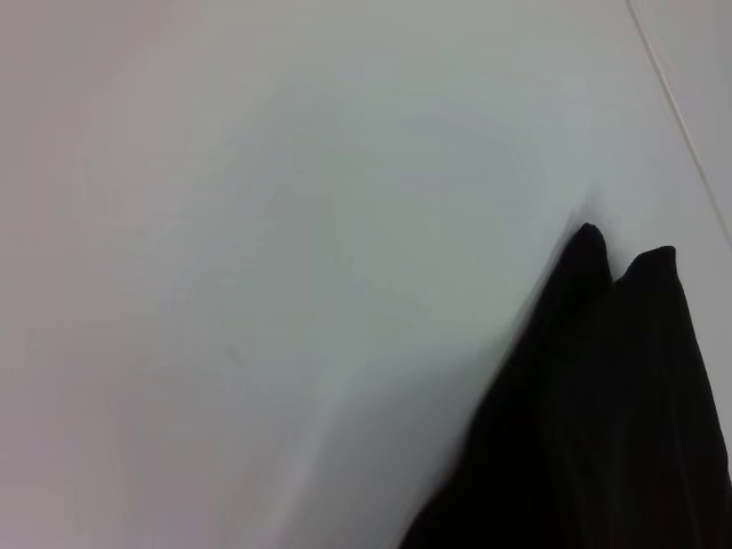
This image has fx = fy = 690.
Question: The point at (536, 319) is it farther from camera than the point at (259, 413)?
Answer: Yes

Question: Compute the depth of the point at (386, 466) in camera coordinates. (Unit: centimetres)
Answer: Approximately 19.3 centimetres

Question: What depth does the camera see the point at (626, 57) at? (Unit: centimetres)
Answer: Approximately 32.4 centimetres

